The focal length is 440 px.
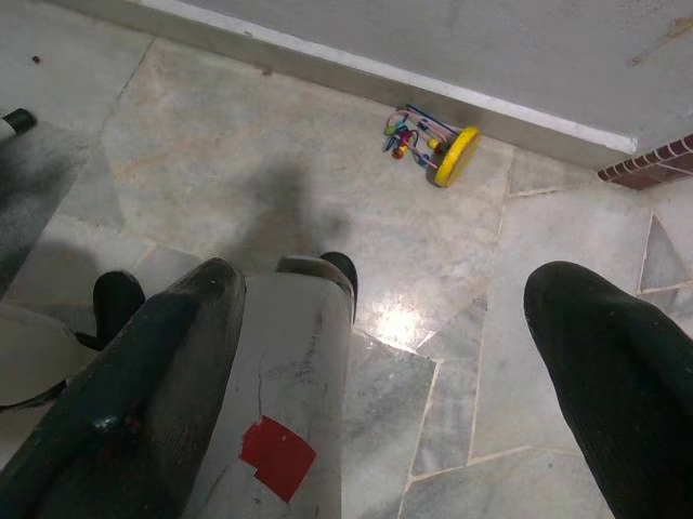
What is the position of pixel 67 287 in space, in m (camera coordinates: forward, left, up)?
(0.636, 0.404, -0.046)

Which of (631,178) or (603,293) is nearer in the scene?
(603,293)

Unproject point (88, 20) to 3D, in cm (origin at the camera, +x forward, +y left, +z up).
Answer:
(64.7, 38.0, 34.9)

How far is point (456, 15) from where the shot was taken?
1.351 feet

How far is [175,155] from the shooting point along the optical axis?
64.0cm

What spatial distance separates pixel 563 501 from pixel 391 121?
58.9 cm

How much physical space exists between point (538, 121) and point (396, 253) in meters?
0.249

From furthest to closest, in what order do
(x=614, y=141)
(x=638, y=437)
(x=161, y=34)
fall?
(x=161, y=34) → (x=614, y=141) → (x=638, y=437)

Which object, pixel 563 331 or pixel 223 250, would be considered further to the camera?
pixel 223 250

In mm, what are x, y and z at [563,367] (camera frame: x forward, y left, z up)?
(84, -42, -22)

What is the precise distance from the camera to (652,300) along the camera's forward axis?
624 mm

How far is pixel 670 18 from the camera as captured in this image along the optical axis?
1.123 feet

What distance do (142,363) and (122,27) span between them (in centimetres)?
74.5

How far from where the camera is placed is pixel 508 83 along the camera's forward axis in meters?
0.497

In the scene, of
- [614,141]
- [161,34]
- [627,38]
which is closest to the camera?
[627,38]

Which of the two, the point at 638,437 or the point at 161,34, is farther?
the point at 161,34

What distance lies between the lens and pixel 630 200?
62.6cm

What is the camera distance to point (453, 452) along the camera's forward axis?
2.031ft

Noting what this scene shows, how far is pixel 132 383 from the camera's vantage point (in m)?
0.058

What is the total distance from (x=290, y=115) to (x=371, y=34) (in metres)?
0.191

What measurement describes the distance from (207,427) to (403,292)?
55.6 centimetres

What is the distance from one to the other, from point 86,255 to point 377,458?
511mm

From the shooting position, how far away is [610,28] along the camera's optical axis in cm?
37.0
